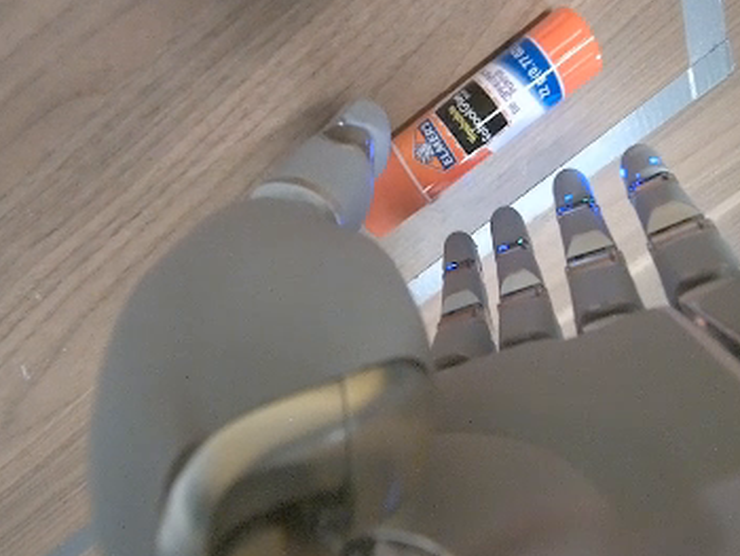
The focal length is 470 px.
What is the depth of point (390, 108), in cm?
18.5
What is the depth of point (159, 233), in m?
0.186
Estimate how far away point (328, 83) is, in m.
0.172
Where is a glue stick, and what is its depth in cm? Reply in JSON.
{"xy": [449, 138], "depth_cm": 17.3}
